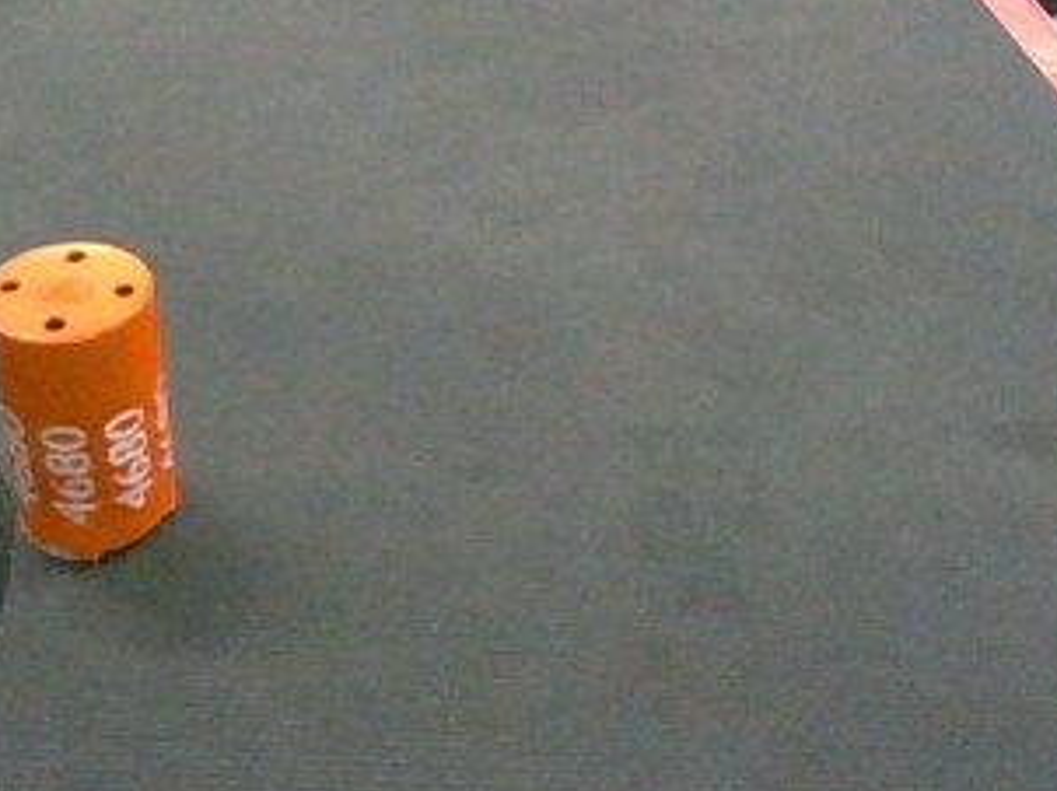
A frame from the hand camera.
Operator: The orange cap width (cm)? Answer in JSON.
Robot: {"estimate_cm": 4.2}
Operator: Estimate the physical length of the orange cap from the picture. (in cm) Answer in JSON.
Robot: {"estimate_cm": 8.8}
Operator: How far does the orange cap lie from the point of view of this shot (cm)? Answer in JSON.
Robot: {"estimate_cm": 36.0}
